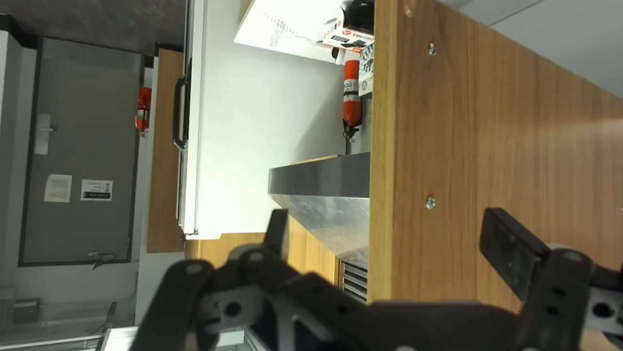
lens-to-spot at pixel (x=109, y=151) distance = 4.01 metres
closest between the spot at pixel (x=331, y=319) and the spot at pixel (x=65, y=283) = The spot at pixel (x=331, y=319)
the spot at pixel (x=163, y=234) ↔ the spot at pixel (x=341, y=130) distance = 2.54 metres
